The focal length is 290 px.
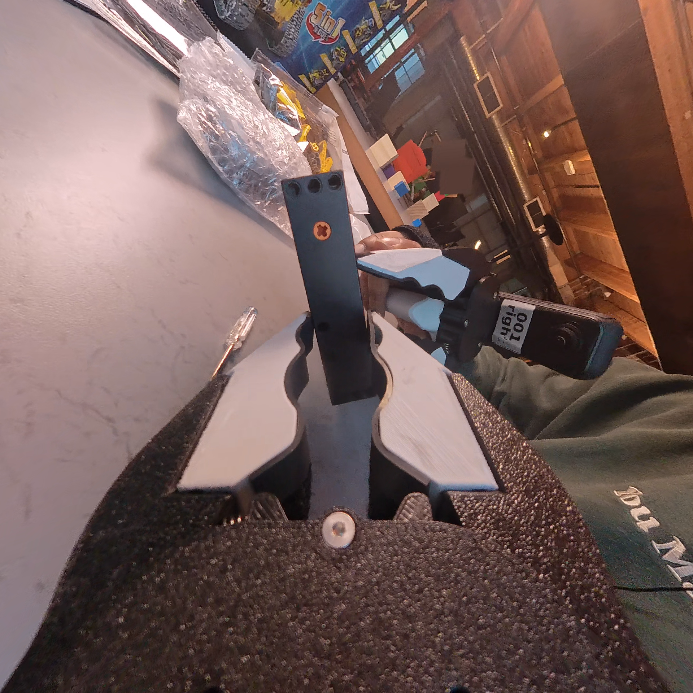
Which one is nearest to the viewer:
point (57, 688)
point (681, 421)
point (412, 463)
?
point (57, 688)

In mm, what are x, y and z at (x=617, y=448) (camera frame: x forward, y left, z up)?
(275, -256, -97)

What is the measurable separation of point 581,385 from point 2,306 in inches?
19.71

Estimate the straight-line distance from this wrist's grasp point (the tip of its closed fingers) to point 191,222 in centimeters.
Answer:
12.0

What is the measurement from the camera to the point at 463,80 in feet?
14.970

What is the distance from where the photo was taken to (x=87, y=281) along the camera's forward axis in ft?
0.387

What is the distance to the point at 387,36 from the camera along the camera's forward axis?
4.037m

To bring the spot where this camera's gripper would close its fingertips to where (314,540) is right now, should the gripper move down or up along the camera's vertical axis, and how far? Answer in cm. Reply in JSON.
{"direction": "down", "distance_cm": 4.8}

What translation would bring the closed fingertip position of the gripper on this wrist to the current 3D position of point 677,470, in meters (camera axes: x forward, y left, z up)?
(0.094, -0.281, -0.120)

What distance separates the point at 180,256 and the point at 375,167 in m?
0.595

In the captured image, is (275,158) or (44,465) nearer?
(44,465)

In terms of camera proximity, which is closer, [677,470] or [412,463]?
[412,463]

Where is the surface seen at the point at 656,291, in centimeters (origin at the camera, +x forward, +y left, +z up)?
(356.9, -380.4, 68.0)

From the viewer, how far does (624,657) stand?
4.2 centimetres

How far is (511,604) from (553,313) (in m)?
0.212

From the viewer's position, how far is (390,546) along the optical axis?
1.97 inches

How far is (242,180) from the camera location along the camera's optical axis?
0.741ft

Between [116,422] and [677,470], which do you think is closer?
[116,422]

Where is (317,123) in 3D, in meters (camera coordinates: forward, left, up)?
(0.403, 0.040, 0.308)

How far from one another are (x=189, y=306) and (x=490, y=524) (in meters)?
0.159

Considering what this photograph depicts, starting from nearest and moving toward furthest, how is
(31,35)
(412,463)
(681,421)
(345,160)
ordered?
(412,463) → (31,35) → (681,421) → (345,160)

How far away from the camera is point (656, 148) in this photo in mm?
2853

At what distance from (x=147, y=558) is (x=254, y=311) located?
0.487 feet

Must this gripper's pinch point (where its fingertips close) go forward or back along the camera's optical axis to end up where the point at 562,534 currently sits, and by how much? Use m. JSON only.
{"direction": "back", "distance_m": 0.097}

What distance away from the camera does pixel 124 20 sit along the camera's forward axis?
0.198 m

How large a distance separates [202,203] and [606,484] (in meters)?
0.403

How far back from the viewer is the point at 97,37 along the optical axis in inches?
7.20
